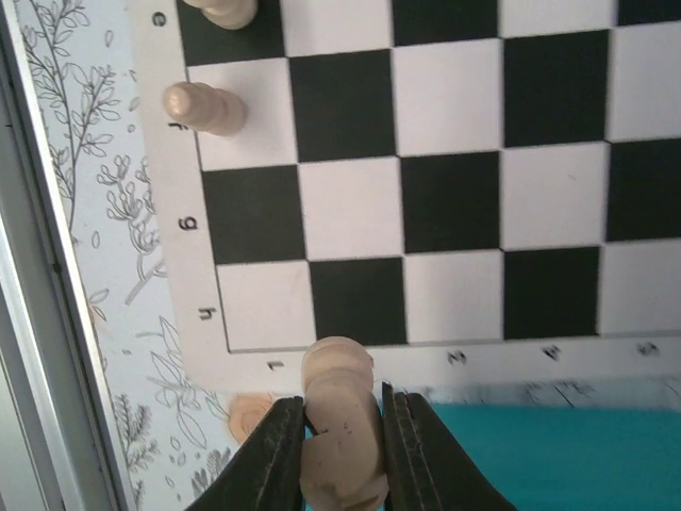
Prompt: Set the gripper width for the dark corner square seen at <557, 64>: how wide is it?
1. 12.7 cm
2. 6.6 cm
3. 24.4 cm
4. 3.4 cm
Response: 4. 3.4 cm

Prompt: How much distance separates the camera from the dark corner square seen at <557, 64>?
1. 15.6 cm
2. 33.5 cm
Response: 1. 15.6 cm

